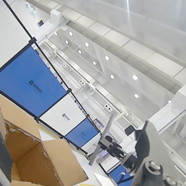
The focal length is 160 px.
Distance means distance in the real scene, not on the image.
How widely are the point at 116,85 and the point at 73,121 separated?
157.22 inches

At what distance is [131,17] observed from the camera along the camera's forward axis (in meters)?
5.89

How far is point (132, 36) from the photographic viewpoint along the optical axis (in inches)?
248.80

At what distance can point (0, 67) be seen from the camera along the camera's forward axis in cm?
238.0

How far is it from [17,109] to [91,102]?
6.73 m

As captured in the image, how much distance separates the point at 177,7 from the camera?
4.73m

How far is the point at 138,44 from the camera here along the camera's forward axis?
6.37 metres

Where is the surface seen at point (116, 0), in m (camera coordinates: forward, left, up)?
(5.871, -0.770, 3.166)

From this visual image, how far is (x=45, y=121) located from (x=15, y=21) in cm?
239.2

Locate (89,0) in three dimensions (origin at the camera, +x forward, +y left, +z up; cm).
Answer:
(668.5, 18.2, 369.0)

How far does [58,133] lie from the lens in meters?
4.37

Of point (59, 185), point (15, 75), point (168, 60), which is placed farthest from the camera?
point (168, 60)

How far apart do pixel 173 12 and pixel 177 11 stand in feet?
0.39

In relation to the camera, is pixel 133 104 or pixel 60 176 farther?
pixel 133 104

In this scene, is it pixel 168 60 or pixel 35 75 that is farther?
pixel 168 60

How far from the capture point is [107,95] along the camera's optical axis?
7.74 meters

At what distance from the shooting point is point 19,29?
2.28 metres
